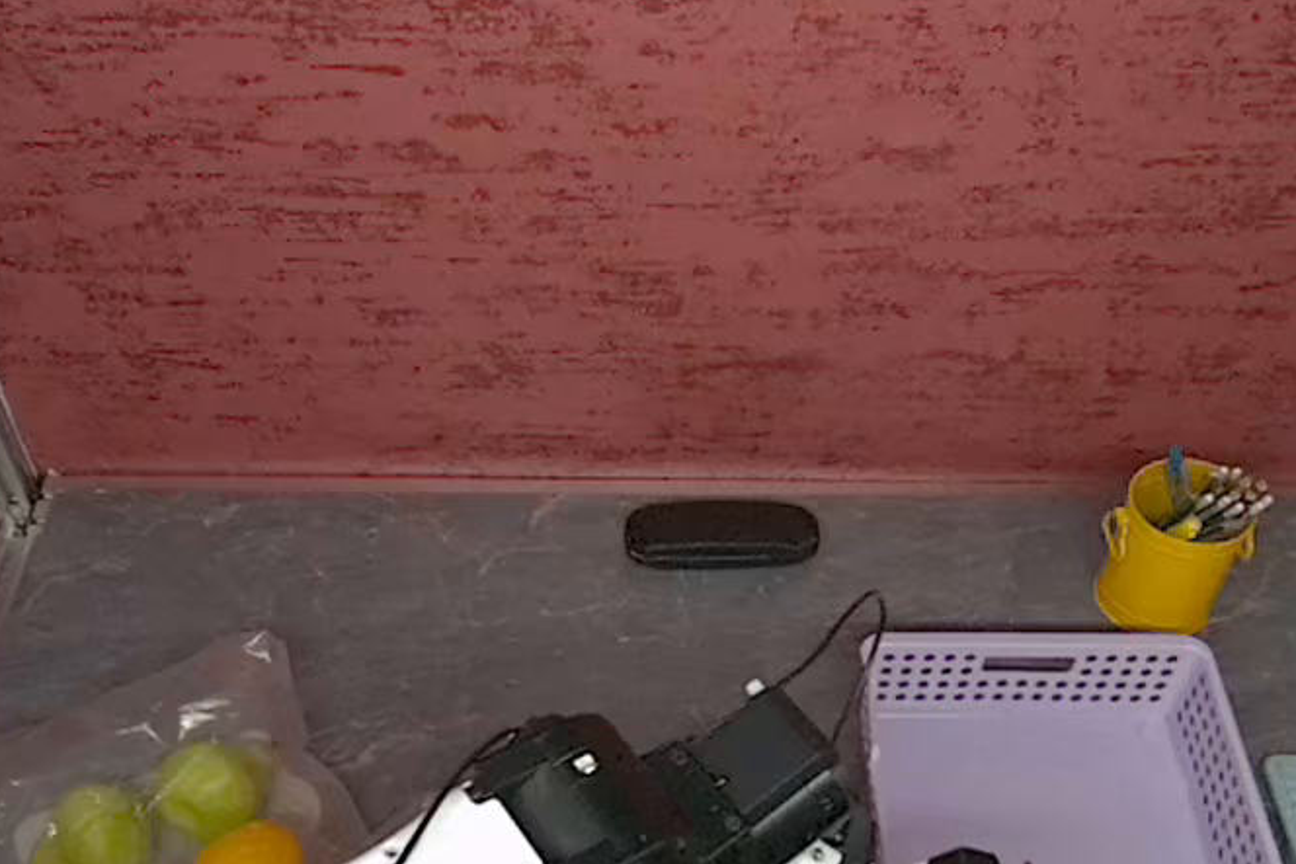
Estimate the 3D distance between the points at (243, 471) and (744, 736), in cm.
81.0
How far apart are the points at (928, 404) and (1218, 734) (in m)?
0.36
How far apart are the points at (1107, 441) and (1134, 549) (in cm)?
17.3
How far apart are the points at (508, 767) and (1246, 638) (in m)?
0.82
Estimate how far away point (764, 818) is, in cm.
57.8
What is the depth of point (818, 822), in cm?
58.9
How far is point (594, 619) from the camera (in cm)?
113.3
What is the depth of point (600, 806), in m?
0.51
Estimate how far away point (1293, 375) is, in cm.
116.9
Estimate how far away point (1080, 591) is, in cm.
116.5
